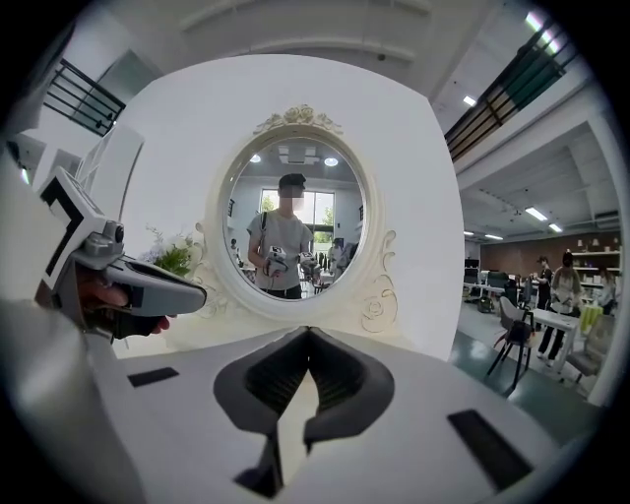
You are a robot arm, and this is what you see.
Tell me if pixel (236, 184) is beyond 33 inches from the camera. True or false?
False.
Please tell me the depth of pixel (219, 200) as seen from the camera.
~0.402 meters.
